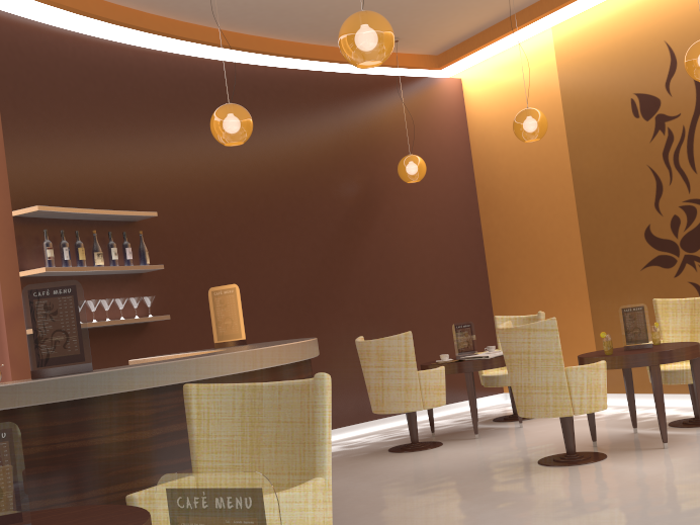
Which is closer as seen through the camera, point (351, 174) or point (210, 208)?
point (210, 208)

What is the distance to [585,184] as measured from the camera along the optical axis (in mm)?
9022

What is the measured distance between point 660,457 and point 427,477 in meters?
1.57

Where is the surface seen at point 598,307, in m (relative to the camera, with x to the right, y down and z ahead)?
(2.49, 0.45, 8.99)

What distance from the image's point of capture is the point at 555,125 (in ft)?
30.5

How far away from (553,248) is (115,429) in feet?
21.4

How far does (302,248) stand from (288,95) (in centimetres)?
157

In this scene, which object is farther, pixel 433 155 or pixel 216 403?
pixel 433 155

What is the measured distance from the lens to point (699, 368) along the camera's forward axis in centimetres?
658

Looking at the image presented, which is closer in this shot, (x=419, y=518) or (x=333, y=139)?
(x=419, y=518)

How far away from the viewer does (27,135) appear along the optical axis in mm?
6810

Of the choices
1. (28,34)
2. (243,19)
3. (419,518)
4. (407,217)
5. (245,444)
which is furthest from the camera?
(407,217)

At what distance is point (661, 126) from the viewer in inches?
322

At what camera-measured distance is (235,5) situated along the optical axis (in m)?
7.85

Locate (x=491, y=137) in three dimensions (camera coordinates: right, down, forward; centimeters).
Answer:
(159, -142, 1018)

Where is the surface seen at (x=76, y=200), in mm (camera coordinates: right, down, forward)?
(-2168, -487, 7142)

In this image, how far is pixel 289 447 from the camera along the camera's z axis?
3.29 m

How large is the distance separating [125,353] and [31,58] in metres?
2.42

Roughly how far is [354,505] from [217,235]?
3461 millimetres

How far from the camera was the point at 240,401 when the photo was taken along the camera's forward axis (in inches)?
134

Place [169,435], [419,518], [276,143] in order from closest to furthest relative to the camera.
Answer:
[169,435], [419,518], [276,143]

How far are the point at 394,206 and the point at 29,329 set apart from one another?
6.25 metres

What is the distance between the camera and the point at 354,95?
9.70m
